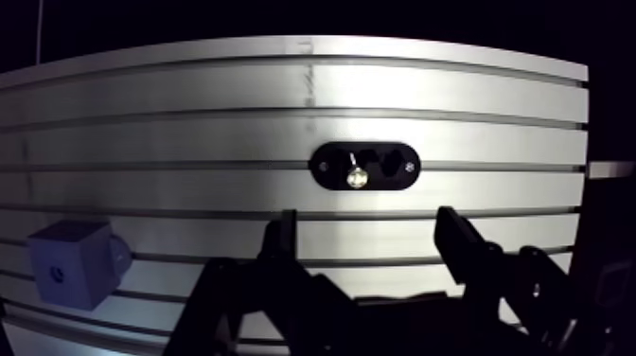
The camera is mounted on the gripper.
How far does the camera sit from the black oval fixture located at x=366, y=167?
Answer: 32.3 centimetres.
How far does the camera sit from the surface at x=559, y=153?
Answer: 33.5 centimetres.
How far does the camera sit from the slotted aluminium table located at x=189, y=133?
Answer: 34.2 centimetres.
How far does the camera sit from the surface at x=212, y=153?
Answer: 34.5 centimetres.
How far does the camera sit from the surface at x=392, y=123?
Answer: 33.5 centimetres.
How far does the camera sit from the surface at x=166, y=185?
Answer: 35.1 centimetres.
